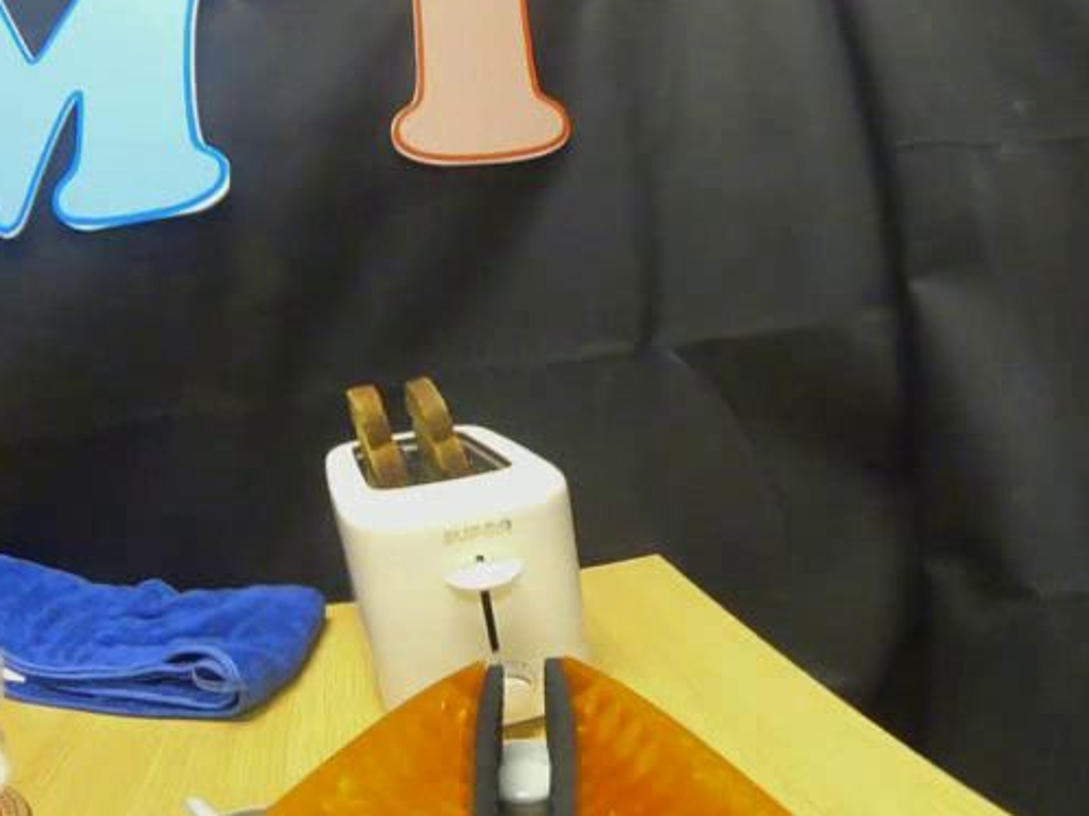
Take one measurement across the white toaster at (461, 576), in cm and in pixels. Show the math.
Real size ≈ 12.1 cm
Endpoints: (355, 593), (576, 559)
Apparent size = √((576 − 355)² + (593 − 559)²) = 224 px
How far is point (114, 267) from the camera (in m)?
0.490
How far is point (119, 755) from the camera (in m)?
0.320
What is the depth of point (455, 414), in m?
0.595
